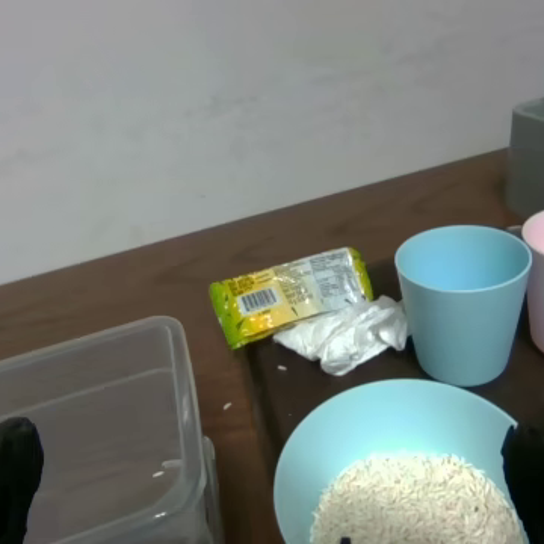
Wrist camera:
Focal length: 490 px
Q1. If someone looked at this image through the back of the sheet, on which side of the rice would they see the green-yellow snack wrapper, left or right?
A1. right

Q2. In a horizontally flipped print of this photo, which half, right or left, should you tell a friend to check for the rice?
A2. left

